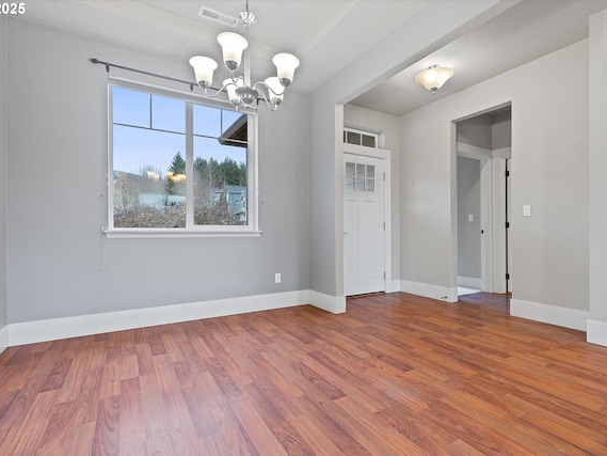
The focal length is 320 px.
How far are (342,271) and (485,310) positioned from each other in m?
1.80

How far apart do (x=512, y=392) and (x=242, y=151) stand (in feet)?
11.1

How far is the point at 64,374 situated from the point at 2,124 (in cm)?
205

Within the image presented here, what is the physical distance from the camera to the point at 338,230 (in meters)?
3.81

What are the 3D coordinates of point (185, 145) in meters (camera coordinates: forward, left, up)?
(3.52, 1.27, 0.89)

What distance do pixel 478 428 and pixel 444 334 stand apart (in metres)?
1.48

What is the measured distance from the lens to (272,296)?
396 cm

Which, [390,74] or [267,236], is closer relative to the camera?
[390,74]

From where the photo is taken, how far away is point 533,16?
261cm

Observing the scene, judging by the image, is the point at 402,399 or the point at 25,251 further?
the point at 25,251

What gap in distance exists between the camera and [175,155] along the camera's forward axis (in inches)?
137

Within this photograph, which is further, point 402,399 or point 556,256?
point 556,256

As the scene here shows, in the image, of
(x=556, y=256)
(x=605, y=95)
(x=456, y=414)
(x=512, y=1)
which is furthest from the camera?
(x=556, y=256)

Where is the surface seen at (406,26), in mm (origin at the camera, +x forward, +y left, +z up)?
(2706, -889, 1726)

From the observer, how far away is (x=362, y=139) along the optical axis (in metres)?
4.90

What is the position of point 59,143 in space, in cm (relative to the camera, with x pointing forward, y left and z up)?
(293, 215, 74)

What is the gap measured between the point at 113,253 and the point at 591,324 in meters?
4.31

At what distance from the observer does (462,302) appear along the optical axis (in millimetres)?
4218

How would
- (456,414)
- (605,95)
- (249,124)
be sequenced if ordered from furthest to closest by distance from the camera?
(249,124) > (605,95) > (456,414)

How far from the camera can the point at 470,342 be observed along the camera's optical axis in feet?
8.81

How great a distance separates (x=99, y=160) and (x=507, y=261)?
17.9 feet

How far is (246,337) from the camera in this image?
290cm

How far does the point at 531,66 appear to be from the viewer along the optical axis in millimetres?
3363
